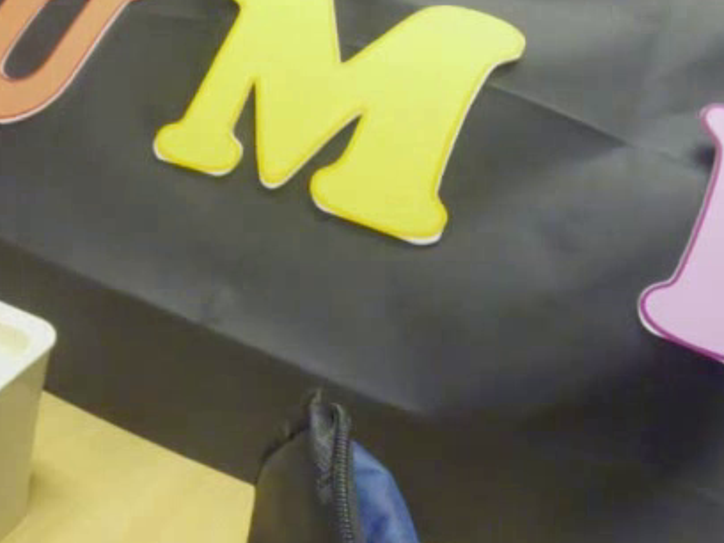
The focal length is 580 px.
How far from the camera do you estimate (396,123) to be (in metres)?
0.60

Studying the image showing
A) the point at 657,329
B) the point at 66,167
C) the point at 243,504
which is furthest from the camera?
the point at 66,167

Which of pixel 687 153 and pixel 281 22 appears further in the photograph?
pixel 281 22

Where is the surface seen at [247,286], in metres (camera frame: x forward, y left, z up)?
(0.613, 0.120, -0.014)

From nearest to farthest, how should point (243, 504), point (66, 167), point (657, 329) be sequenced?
point (657, 329), point (243, 504), point (66, 167)

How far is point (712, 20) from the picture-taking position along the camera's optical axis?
1.815ft

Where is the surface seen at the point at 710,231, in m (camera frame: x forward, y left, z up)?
(0.510, -0.340, 0.066)

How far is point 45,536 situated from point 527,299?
52.1 cm

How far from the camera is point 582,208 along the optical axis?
21.70 inches

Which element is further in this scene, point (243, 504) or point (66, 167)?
point (66, 167)

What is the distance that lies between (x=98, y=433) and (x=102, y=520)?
190mm

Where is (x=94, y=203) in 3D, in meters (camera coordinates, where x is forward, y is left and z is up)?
(0.657, 0.320, 0.111)

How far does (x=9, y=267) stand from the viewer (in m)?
0.67

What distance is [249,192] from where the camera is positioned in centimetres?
62.5

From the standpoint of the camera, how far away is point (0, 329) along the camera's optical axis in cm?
42.0

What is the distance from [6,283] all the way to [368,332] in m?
0.49

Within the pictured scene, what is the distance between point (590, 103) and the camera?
1.859 ft

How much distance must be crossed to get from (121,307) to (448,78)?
1.500 ft

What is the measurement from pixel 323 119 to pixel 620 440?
495mm

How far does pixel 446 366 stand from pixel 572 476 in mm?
192

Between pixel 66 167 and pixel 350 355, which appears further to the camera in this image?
pixel 66 167

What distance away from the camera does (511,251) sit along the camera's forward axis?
22.17 inches

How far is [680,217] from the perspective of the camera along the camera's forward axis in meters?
0.52
